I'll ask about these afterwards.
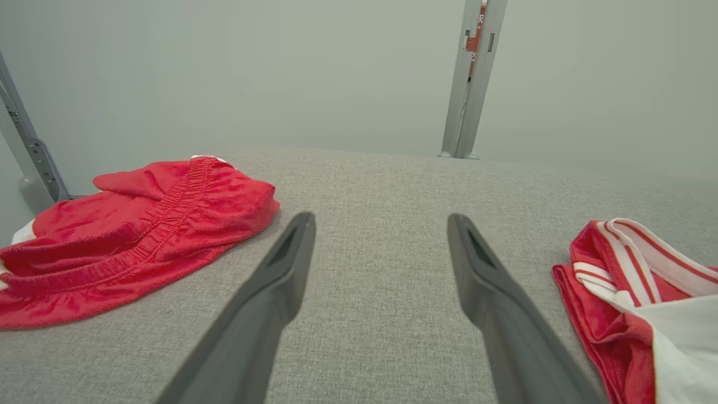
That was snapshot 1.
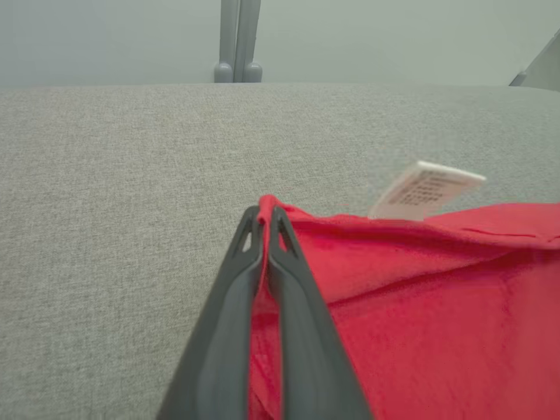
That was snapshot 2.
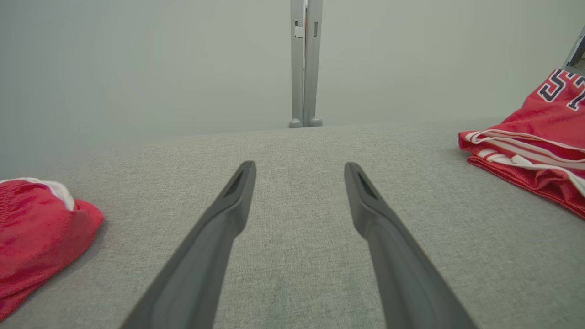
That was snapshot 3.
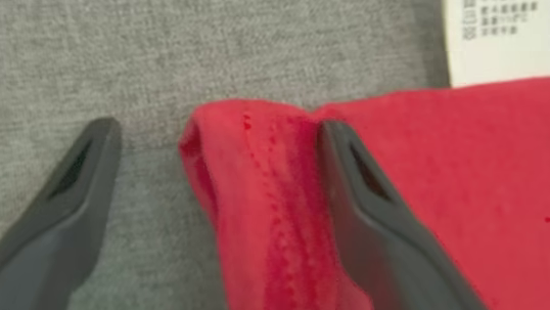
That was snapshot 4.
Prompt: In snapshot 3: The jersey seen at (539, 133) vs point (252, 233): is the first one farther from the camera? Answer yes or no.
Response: yes

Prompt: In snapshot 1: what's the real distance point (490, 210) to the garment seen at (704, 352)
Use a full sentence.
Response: Between point (490, 210) and the garment seen at (704, 352), the distance is 7.2 inches.

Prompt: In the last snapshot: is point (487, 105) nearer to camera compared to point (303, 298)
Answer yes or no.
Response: no

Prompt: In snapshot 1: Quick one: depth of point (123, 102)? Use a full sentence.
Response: Point (123, 102) lies at roughly 29.5 inches from the camera.

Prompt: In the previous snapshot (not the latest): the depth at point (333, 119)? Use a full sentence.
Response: Point (333, 119) lies at roughly 28.2 inches from the camera.

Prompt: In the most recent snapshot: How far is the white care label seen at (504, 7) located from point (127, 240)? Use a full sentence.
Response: The segment joining the white care label seen at (504, 7) and point (127, 240) has a length of 3.7 inches.

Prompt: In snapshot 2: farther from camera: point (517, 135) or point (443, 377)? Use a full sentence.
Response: Seen from the camera, of point (517, 135) and point (443, 377) the further one is point (517, 135).

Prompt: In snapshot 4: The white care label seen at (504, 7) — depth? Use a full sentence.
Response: The distance from the camera to the white care label seen at (504, 7) comes out to 4.5 inches.

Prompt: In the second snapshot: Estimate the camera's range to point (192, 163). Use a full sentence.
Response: By my estimate, point (192, 163) is 8.1 inches from the camera.

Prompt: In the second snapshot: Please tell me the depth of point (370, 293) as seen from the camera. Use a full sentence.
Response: The depth of point (370, 293) is 6.5 inches.

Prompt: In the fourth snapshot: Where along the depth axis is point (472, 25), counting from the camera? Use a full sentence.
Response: From the lens, point (472, 25) is about 4.5 inches away.

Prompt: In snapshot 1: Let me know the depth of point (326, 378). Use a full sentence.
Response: The image puts point (326, 378) at a depth of 7.4 inches.

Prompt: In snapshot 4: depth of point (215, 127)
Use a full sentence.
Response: The range from the camera to point (215, 127) is 3.6 inches.

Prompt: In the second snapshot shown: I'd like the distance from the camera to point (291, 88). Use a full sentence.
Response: The depth of point (291, 88) is 12.6 inches.

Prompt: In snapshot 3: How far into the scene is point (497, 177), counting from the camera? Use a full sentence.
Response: The image puts point (497, 177) at a depth of 9.5 inches.

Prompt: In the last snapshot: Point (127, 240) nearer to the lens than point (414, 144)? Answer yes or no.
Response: yes

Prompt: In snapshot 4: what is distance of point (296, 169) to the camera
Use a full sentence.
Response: The depth of point (296, 169) is 3.9 inches.

